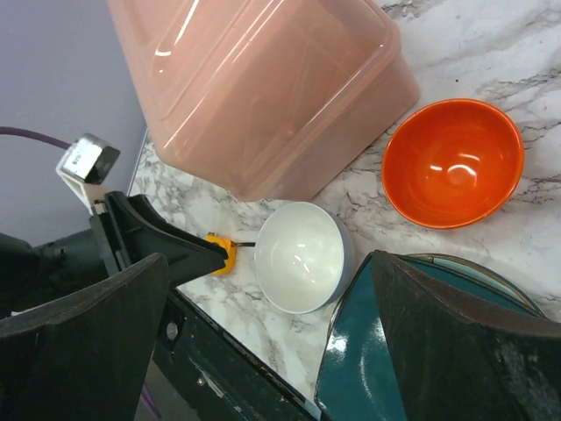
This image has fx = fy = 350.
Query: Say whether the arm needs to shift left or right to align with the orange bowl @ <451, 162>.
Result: Easy: right.
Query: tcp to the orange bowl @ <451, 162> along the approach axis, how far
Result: About 15.4 cm.
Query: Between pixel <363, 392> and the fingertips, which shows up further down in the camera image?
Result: In the camera image, pixel <363, 392> appears further down.
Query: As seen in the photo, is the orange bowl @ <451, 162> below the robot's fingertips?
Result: No.
